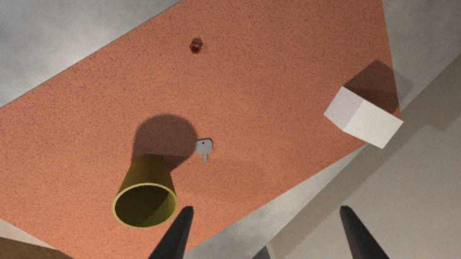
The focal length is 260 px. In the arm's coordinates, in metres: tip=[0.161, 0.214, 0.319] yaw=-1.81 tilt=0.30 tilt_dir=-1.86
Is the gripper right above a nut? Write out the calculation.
Nut: pixel (194, 44)
Going straight down, the gripper lands at: (196, 48)
Gap right in the image ≈ -0.003 m
Gap up in the image ≈ 0.007 m
Image right, in the arm's axes = (cos(yaw), sin(yaw)) = (cos(-1.81), sin(-1.81)) = (-0.237, -0.972)
Image up, in the arm's axes = (-sin(yaw), cos(yaw)) = (0.972, -0.237)
Move = gap right × image right + gap up × image up = -0.003 × (-0.237, -0.972) + 0.007 × (0.972, -0.237) = (0.008, 0.001) m
New position = tip + move = (0.161, 0.214) + (0.008, 0.001) = (0.169, 0.215) m
Distance to move = √(0.008² + 0.001²) = 0.008 m
Lined up (within 0.02 m)? 0.008 < 0.02, so yes
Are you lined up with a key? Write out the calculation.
Key: pixel (203, 148)
Going straight down, the gripper lands at: (196, 48)
Gap right in the image ≈ -0.009 m (measured in the arm's xy plane; from this camera angle, the point appears right of the landing spot)
Gap up in the image ≈ -0.149 m
Image right, in the arm's axes = (cos(yaw), sin(yaw)) = (cos(-1.81), sin(-1.81)) = (-0.237, -0.972)
Image up, in the arm's axes = (-sin(yaw), cos(yaw)) = (0.972, -0.237)
Move = gap right × image right + gap up × image up = -0.009 × (-0.237, -0.972) + (-0.149) × (0.972, -0.237) = (-0.143, 0.044) m
New position = tip + move = (0.161, 0.214) + (-0.143, 0.044) = (0.018, 0.258) m
Distance to move = √((-0.143)² + 0.044²) = 0.150 m
Lined up (within 0.02 m)? 0.150 ≥ 0.02, so no
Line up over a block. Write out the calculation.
Block: pixel (362, 118)
Going straight down, the gripper lands at: (196, 48)
Gap right in the image ≈ 0.228 m
Gap up in the image ≈ -0.107 m
Image right, in the arm's axes = (cos(yaw), sin(yaw)) = (cos(-1.81), sin(-1.81)) = (-0.237, -0.972)
Image up, in the arm's axes = (-sin(yaw), cos(yaw)) = (0.972, -0.237)
Move = gap right × image right + gap up × image up = 0.228 × (-0.237, -0.972) + (-0.107) × (0.972, -0.237) = (-0.158, -0.196) m
New position = tip + move = (0.161, 0.214) + (-0.158, -0.196) = (0.003, 0.018) m
Distance to move = √((-0.158)² + (-0.196)²) = 0.252 m
Lined up to begin with (within 0.02 m)? 0.252 ≥ 0.02, so no
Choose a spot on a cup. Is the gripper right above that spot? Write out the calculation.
Cup: pixel (146, 199)
Going straight down, the gripper lands at: (196, 48)
Gap right in the image ≈ -0.102 m
Gap up in the image ≈ -0.199 m
Image right, in the arm's axes = (cos(yaw), sin(yaw)) = (cos(-1.81), sin(-1.81)) = (-0.237, -0.972)
Image up, in the arm's axes = (-sin(yaw), cos(yaw)) = (0.972, -0.237)
Move = gap right × image right + gap up × image up = -0.102 × (-0.237, -0.972) + (-0.199) × (0.972, -0.237) = (-0.169, 0.146) m
New position = tip + move = (0.161, 0.214) + (-0.169, 0.146) = (-0.008, 0.360) m
Distance to move = √((-0.169)² + 0.146²) = 0.223 m
Lined up (within 0.02 m)? 0.223 ≥ 0.02, so no
